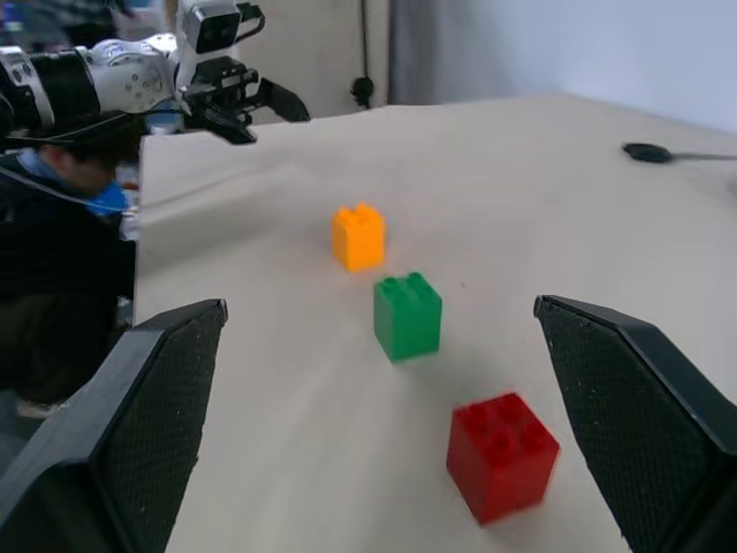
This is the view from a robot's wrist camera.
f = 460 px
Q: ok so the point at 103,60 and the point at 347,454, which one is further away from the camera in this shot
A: the point at 103,60
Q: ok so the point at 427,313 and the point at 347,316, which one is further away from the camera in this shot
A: the point at 347,316
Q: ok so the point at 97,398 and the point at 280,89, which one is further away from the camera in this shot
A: the point at 280,89
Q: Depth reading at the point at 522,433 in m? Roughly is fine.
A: roughly 0.17 metres
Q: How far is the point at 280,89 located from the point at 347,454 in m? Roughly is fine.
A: roughly 0.35 metres
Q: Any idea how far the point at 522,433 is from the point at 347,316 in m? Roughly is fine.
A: roughly 0.16 metres
